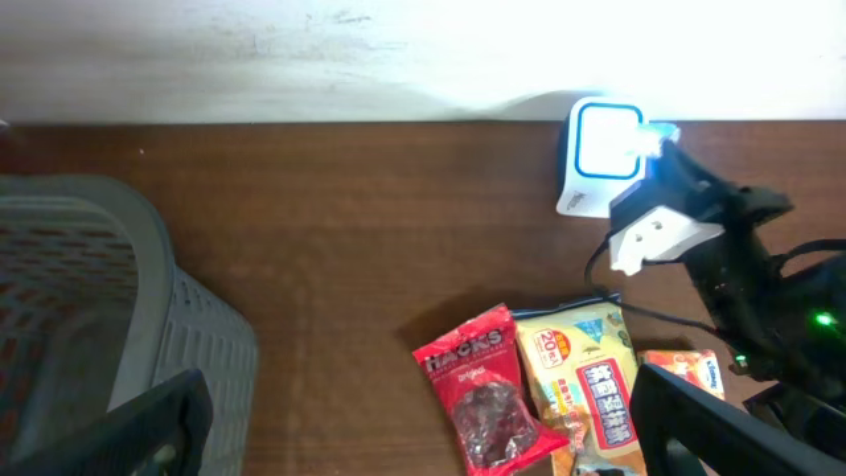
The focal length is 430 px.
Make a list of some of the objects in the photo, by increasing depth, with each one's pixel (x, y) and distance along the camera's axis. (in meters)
red snack bag: [473, 369], 0.457 m
yellow snack package: [579, 358], 0.457 m
orange white small box: [701, 369], 0.465 m
gray plastic basket: [97, 308], 0.483 m

